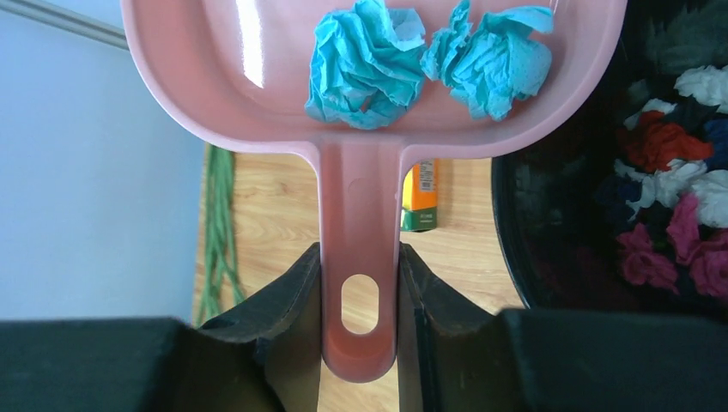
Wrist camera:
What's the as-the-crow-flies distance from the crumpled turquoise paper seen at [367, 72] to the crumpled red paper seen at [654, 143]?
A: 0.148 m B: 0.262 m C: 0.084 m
B

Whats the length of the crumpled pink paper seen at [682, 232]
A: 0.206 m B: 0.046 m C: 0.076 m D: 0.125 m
B

